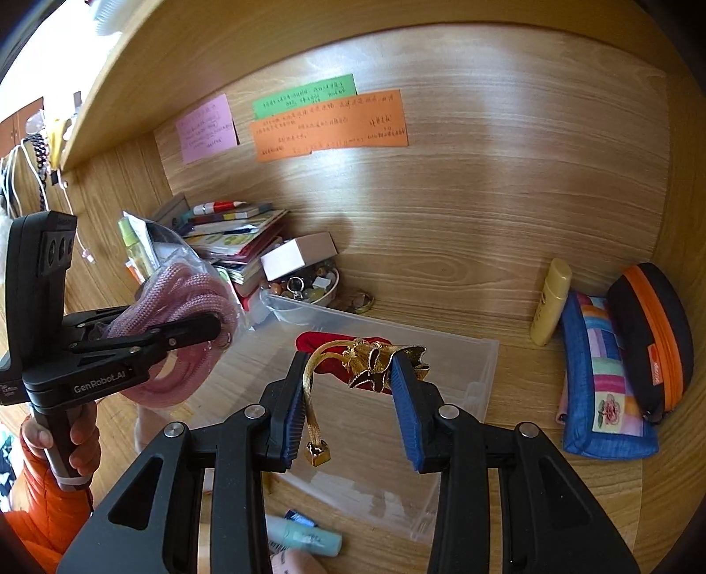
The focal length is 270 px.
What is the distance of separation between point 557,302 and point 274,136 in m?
0.388

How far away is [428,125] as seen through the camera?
23.0 cm

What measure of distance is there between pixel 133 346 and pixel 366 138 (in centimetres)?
28.6

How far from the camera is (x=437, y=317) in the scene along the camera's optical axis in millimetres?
345

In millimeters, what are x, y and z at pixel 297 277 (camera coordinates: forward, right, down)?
(340, -65, -20)

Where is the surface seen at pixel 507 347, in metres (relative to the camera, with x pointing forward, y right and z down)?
(0.280, 0.189, 0.064)

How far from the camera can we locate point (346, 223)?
1.135 feet

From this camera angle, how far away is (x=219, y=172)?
0.375 m

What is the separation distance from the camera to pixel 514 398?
227 mm

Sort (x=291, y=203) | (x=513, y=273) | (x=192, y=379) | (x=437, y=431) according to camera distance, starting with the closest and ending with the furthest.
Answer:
1. (x=437, y=431)
2. (x=192, y=379)
3. (x=513, y=273)
4. (x=291, y=203)

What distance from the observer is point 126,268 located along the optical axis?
1.253ft

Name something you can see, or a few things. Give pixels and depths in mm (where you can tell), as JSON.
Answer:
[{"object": "pink rope", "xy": [177, 292]}, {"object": "black-orange case", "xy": [653, 336]}, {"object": "blue pouch", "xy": [605, 375]}, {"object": "teal tube", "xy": [305, 539]}, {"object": "yellow tube", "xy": [550, 300], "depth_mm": 231}, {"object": "red pouch", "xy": [318, 342]}]

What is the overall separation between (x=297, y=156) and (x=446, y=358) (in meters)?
0.291

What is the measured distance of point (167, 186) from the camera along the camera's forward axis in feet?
1.425

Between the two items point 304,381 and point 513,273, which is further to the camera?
point 513,273

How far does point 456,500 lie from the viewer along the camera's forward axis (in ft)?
0.142

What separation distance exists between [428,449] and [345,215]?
0.310 meters

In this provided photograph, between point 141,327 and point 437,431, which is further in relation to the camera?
point 141,327
